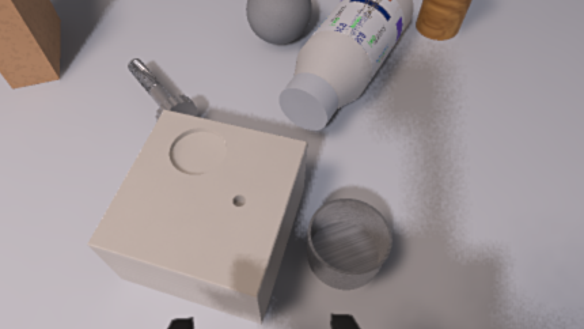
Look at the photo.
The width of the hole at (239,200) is 0.2 inches.
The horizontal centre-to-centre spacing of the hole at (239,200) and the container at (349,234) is 1.9 inches.
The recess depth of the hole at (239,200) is 0.2 inches.
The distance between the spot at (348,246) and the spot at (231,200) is 2.6 inches.
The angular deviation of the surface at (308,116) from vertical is 0°.
